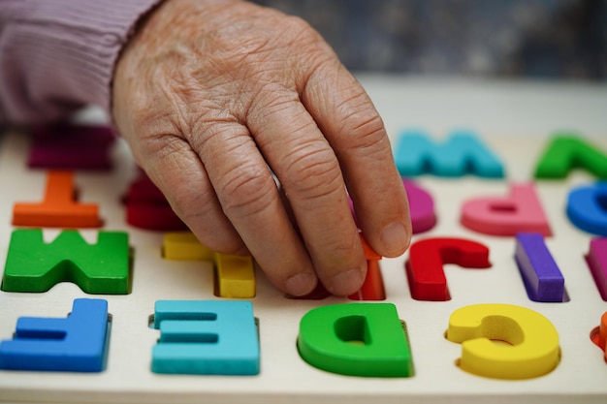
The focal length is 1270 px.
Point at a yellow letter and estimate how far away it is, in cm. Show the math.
Pixel: (504, 341)
Opposite edges: (449, 328), (559, 354)
Apparent size = √((559 − 449)² + (354 − 328)²) = 113 px
True size ≈ 3.4 cm
Distance = focal length × true size ÷ apparent size = 1270 × 3.4 ÷ 113 = 38.2 cm
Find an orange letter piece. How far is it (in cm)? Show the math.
Pixel: (57, 206)
Opposite edges: (13, 208), (97, 205)
Apparent size = √((97 − 13)² + (208 − 205)²) = 84 px
True size ≈ 2.9 cm
Distance = focal length × true size ÷ apparent size = 1270 × 2.9 ÷ 84 = 43.8 cm
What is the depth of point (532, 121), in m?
0.581
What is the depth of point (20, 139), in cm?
52.4
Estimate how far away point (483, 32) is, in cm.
61.3
